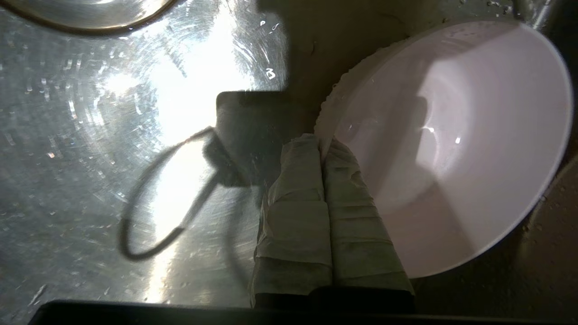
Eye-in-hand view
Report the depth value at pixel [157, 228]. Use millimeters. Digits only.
176
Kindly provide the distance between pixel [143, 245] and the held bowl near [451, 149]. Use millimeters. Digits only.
196
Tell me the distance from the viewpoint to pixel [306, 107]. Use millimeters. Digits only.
161
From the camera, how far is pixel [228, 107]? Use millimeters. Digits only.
157
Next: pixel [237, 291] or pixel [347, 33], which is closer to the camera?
pixel [347, 33]
